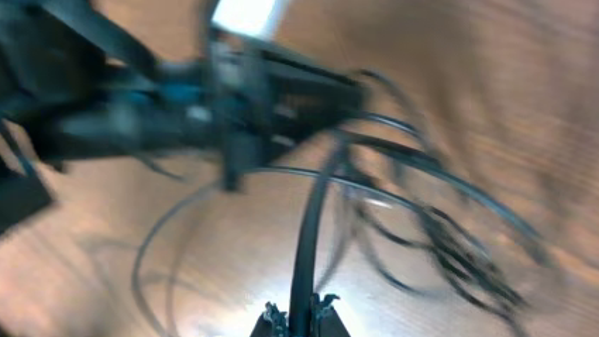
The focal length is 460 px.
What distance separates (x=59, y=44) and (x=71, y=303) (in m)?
0.460

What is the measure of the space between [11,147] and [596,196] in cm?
43.0

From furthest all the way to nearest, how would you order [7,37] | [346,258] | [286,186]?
[286,186]
[346,258]
[7,37]

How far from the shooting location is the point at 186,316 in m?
0.503

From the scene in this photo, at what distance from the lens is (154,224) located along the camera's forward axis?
53.9cm

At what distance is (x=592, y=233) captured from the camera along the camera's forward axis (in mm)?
387

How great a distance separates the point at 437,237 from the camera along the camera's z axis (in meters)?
0.422

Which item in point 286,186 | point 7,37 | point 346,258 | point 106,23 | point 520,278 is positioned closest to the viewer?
point 7,37

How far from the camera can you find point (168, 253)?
526 millimetres

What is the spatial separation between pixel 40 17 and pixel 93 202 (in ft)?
1.406

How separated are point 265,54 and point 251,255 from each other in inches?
10.54

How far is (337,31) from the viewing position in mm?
501

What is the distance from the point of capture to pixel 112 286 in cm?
54.5

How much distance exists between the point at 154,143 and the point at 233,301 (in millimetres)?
275

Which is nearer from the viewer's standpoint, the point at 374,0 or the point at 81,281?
the point at 374,0

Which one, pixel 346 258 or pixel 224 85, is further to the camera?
pixel 346 258

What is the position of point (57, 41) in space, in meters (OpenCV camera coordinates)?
(-0.109, -0.057, 0.203)

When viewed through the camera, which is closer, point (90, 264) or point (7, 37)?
point (7, 37)

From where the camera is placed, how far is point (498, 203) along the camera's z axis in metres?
0.410

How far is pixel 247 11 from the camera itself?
9.41 inches

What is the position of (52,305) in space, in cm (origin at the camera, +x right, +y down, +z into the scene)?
(-31.9, 17.7, 57.3)

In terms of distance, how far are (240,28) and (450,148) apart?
0.872 ft

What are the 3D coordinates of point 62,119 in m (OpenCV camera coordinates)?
(-0.129, -0.027, 0.245)
